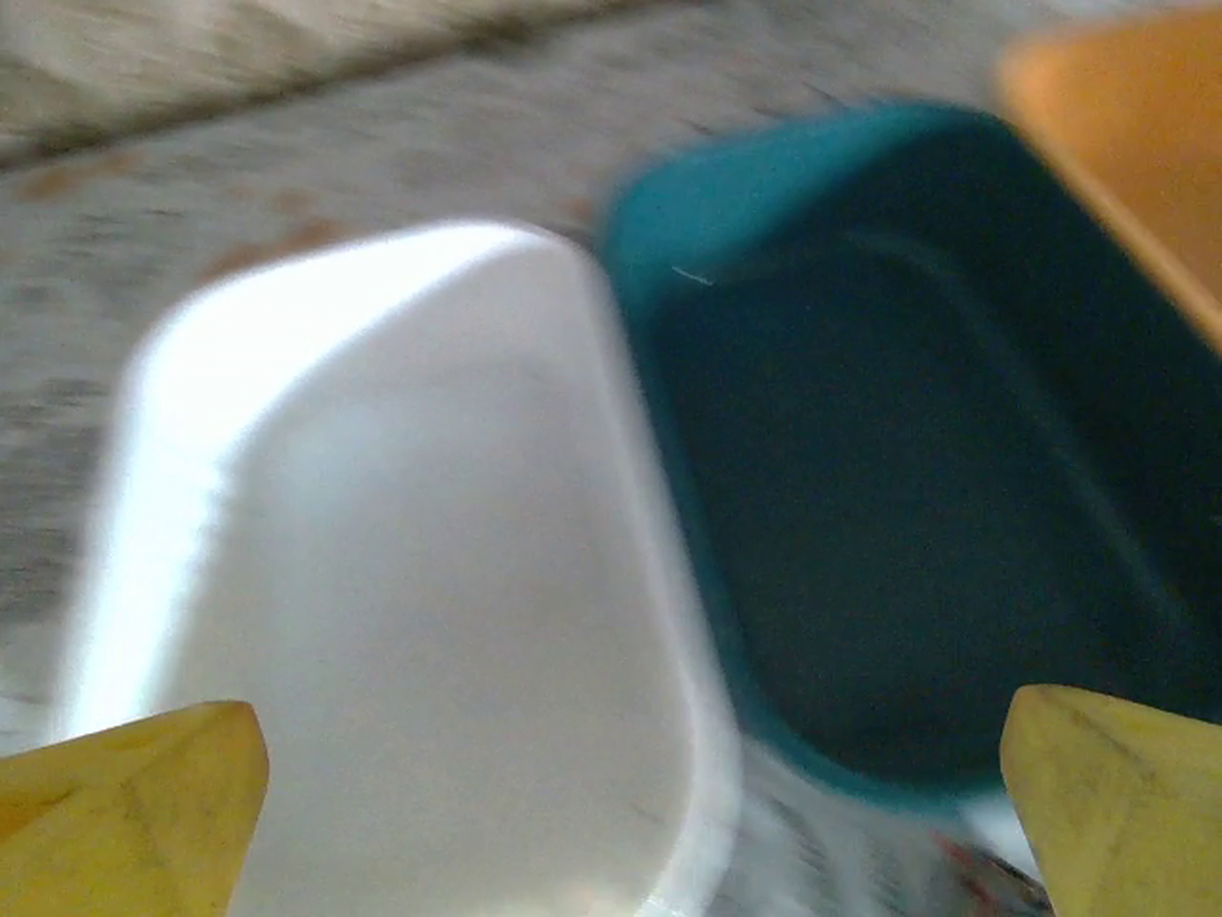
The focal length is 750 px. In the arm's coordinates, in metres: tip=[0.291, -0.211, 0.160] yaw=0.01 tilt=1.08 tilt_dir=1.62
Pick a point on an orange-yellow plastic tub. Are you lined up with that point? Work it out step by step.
Orange-yellow plastic tub: at (1117, 100)
Going straight down, the gripper lands at: (676, 873)
Error right in the picture ≈ 0.220 m
Error up in the picture ≈ 0.301 m
Picture right, in the arm's axes = (cos(yaw), sin(yaw)) = (cos(0.01), sin(0.01)) = (1.000, 0.010)
Picture up, in the arm's axes = (-sin(yaw), cos(yaw)) = (-0.010, 1.000)
Move = error right * picture right + error up * picture up = 0.220 * (1.000, 0.010) + 0.301 * (-0.010, 1.000) = (0.217, 0.303) m
Target = tip + move = (0.291, -0.211) + (0.217, 0.303) = (0.508, 0.092) m
Length of the move = sqrt(0.217^2 + 0.303^2) = 0.373 m
Lined up (within 0.02 m)? 0.373 >= 0.02, so no
